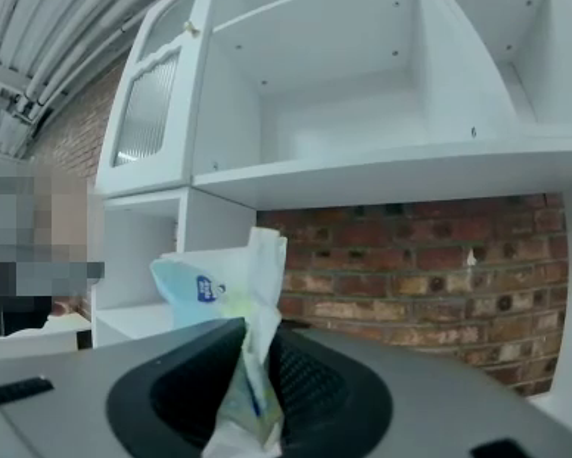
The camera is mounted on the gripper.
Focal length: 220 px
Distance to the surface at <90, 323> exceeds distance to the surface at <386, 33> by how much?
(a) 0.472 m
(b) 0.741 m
(a) 0.472 m
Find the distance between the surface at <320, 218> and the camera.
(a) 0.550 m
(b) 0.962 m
(a) 0.550 m
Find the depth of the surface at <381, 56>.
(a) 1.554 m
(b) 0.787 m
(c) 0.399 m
(c) 0.399 m
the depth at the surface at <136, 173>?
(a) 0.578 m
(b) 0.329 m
(b) 0.329 m
